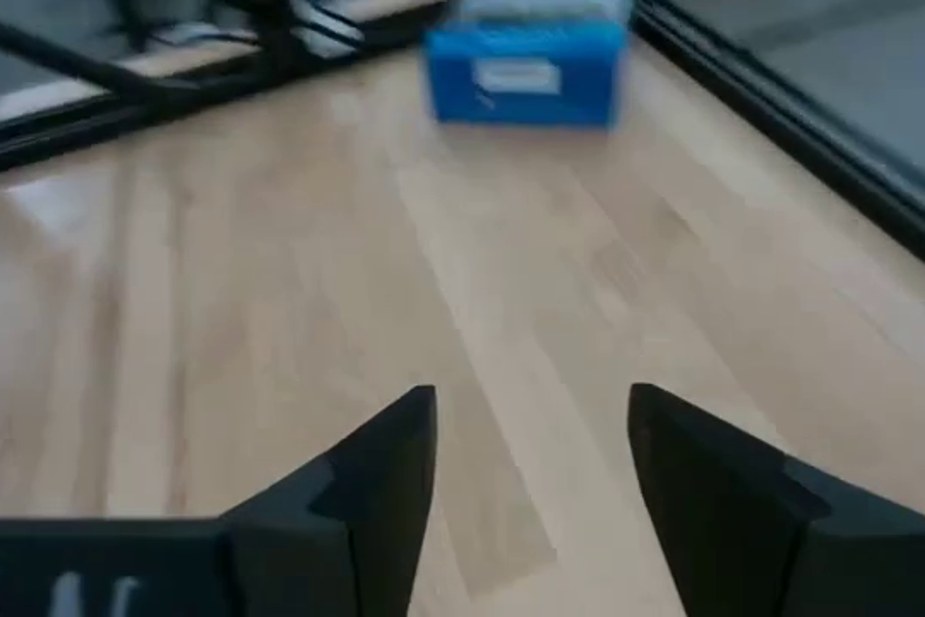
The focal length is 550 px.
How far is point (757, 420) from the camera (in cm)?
30.0
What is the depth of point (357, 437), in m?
0.080
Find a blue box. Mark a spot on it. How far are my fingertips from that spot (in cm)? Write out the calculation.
Where the fingertips would meet: pixel (525, 405), depth ≈ 10.9 cm
Blue box: pixel (530, 74), depth ≈ 45.8 cm
Ahead = object depth - fingertip depth = 45.8 - 10.9 = 34.9 cm
Right of the fingertips ≈ 3.8 cm
Down from the fingertips ≈ -21.5 cm
Distance = √(ahead² + right² + down²) = √(34.9² + 3.8² + (-21.5)²) = 41.2 cm
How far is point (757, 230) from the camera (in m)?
0.385
